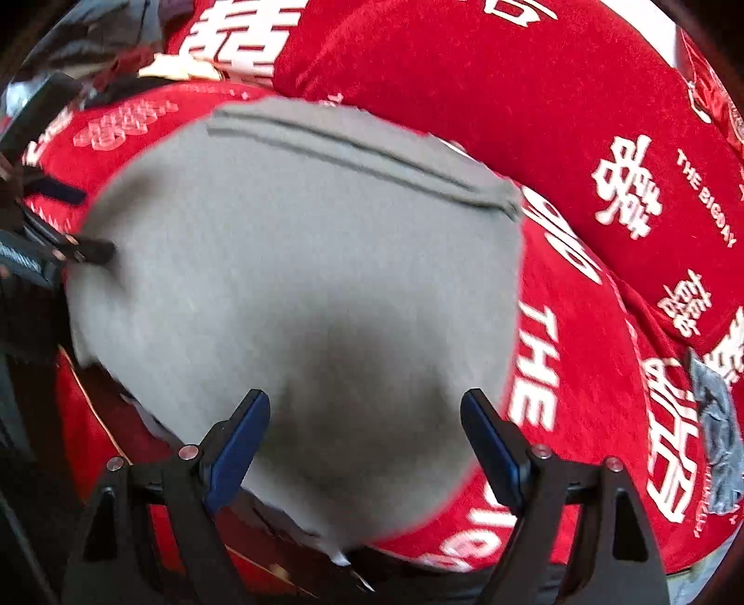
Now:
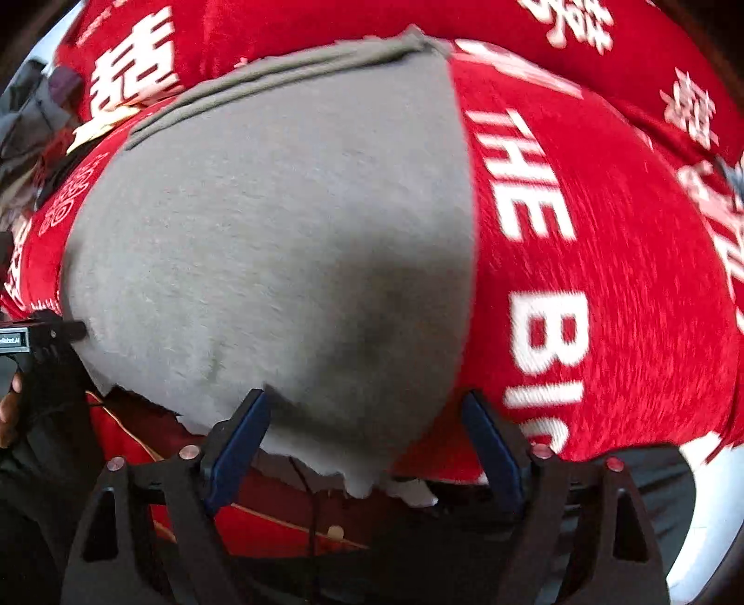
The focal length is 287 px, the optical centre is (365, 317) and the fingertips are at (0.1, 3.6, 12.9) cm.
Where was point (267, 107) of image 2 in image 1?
[367, 196]
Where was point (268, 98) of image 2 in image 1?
[371, 186]
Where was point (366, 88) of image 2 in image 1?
[455, 230]
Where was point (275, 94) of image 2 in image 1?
[379, 186]
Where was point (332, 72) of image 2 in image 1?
[433, 194]
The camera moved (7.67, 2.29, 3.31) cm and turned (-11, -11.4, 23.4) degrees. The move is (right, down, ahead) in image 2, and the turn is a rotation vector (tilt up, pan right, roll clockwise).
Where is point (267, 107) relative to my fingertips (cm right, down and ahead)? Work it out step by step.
In image 1: (367, 196)
Lens distortion: too large to triangulate
Depth ≈ 17.1 cm
Right of the camera ≈ -7.7 cm
Down from the camera ≈ -16.4 cm
From the fingertips = (right, down, depth) − fingertips = (-7.7, -16.4, 17.1) − (0.1, 3.6, 12.9) = (-7.8, -20.0, 4.2) cm
Between the fingers? no
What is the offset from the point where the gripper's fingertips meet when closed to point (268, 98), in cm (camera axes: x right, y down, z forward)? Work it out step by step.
In image 1: (371, 186)
Lens distortion: too large to triangulate
Depth ≈ 17.7 cm
Right of the camera ≈ -8.0 cm
Down from the camera ≈ -18.2 cm
From the fingertips = (right, down, depth) − fingertips = (-8.0, -18.2, 17.7) − (0.1, 3.6, 12.9) = (-8.1, -21.8, 4.8) cm
Between the fingers? no
